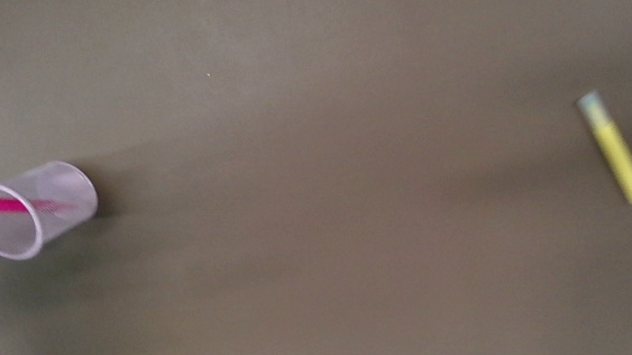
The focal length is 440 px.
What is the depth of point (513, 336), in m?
0.549
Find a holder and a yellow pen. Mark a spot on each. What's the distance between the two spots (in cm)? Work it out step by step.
Holder: pixel (58, 196), depth ≈ 49.1 cm
Yellow pen: pixel (614, 149), depth ≈ 43.8 cm
Gap in the image plane ≈ 60.3 cm
Depth gap = 49.1 − 43.8 = 5.3 cm
Straight-line distance = √(gap in the image plane² + depth gap²) = √(60.3² + 5.3²) = 60.5 cm
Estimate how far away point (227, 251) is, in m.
0.563
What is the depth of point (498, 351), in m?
0.560
